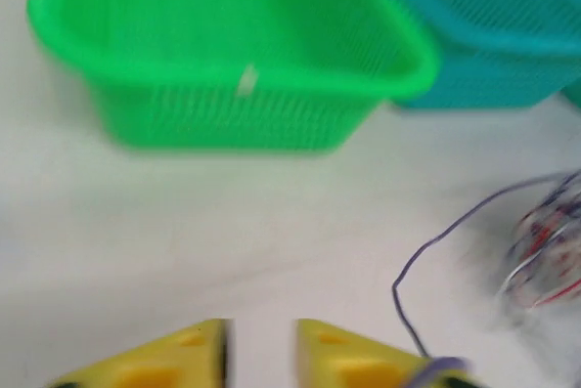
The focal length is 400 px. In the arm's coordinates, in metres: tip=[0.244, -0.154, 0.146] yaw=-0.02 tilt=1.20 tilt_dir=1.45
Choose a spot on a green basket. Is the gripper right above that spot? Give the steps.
Green basket: at (205, 45)
Going straight down, the gripper lands: below the image
Offset right in the image ≈ -0.027 m
Offset up in the image ≈ 0.331 m
Image right, in the arm's axes = (cos(yaw), sin(yaw)) = (cos(-0.02), sin(-0.02)) = (1.000, -0.020)
Image up, in the arm's axes = (-sin(yaw), cos(yaw)) = (0.020, 1.000)
Move = offset right * image right + offset up * image up = -0.027 * (1.000, -0.020) + 0.331 * (0.020, 1.000) = (-0.020, 0.332) m
New position = tip + move = (0.244, -0.154) + (-0.020, 0.332) = (0.224, 0.178) m
Distance to move = sqrt((-0.020)^2 + 0.332^2) = 0.333 m
Lined up (within 0.02 m)? 0.333 >= 0.02, so no
